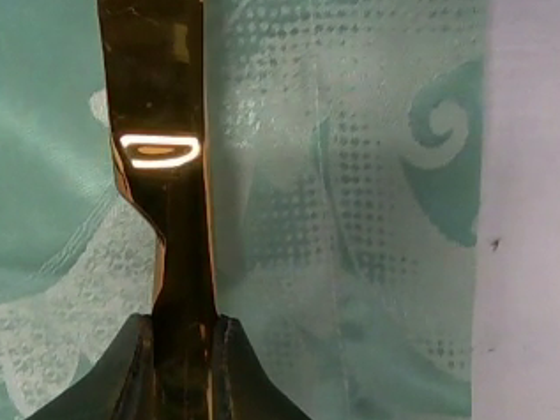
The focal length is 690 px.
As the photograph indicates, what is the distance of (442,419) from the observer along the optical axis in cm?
16.7

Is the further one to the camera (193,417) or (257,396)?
(193,417)

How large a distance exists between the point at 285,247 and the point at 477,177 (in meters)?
0.042

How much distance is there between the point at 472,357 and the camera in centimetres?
16.1

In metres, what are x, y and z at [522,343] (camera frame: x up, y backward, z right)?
(-0.030, -0.159, 0.054)

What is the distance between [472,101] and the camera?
0.446ft

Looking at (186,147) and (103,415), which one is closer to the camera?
(103,415)

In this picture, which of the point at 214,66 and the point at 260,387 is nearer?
the point at 260,387

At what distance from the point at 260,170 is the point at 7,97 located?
5.4 centimetres

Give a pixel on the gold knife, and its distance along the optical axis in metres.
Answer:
(152, 87), 0.119 metres

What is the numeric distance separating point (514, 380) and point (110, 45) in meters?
0.117

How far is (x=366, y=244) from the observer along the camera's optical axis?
0.489 ft

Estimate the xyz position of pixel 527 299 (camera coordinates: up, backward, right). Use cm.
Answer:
(-2.0, -15.4, 5.3)

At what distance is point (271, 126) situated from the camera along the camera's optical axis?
5.50 inches

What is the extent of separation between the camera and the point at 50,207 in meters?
0.150

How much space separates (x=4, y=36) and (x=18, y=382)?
88mm

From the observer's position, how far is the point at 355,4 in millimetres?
130

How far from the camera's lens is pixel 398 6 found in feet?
0.424
